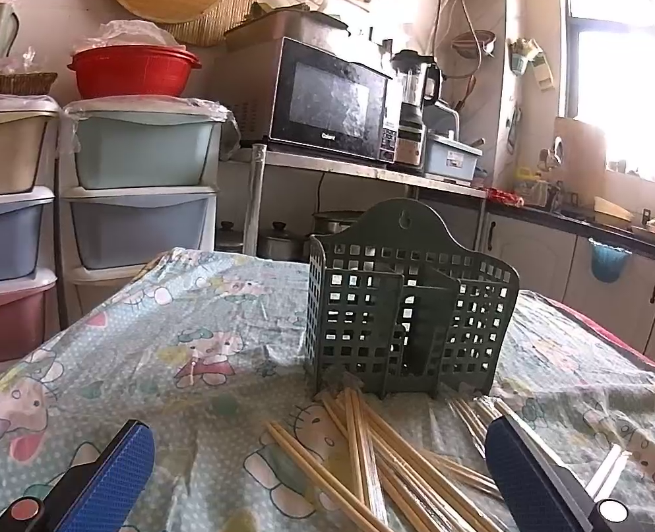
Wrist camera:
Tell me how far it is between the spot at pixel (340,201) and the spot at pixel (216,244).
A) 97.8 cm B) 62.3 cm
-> B)
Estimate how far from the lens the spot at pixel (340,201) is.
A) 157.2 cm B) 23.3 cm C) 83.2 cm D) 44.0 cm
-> A)
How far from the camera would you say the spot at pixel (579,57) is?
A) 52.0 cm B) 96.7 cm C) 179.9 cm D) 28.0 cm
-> C)
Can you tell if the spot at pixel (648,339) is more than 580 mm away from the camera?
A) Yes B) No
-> A)
